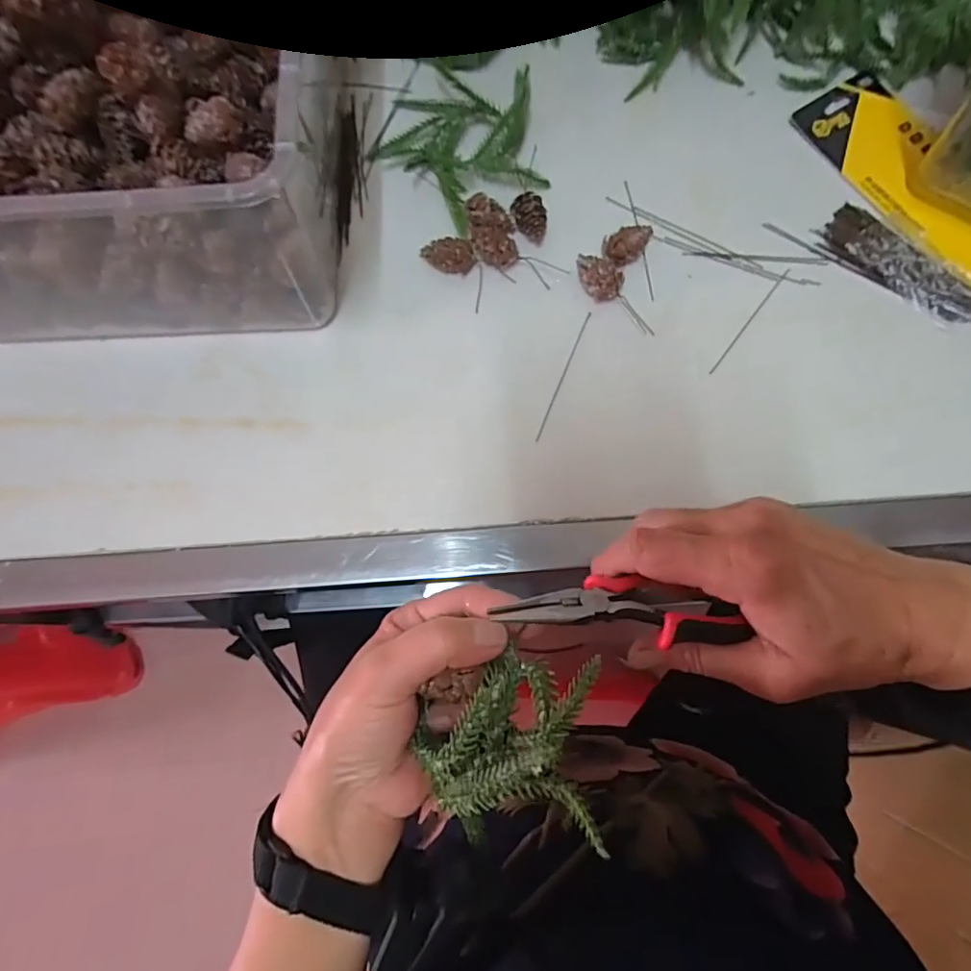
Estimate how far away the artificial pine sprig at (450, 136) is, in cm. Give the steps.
Opposite edges: (369, 161), (528, 67)
True span ~ 13.4 cm
Apparent span = sqrt((528 - 369)**2 + (161 - 67)**2) = 185 px
Focal length ~ 550 px
Depth = focal length * true span / apparent span = 550 * 13.4 / 185 = 39.8 cm
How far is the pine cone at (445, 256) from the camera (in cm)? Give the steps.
Opposite edges: (419, 254), (477, 257)
True span ~ 4.0 cm
Apparent span = sqrt((477 - 419)**2 + (257 - 254)**2) = 58 px
Depth = focal length * true span / apparent span = 550 * 4.0 / 58 = 37.9 cm
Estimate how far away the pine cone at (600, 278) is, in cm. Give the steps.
Opposite edges: (578, 278), (624, 278)
True span ~ 3.1 cm
Apparent span = 624 - 578 = 46 px
Depth = focal length * true span / apparent span = 550 * 3.1 / 46 = 37.1 cm
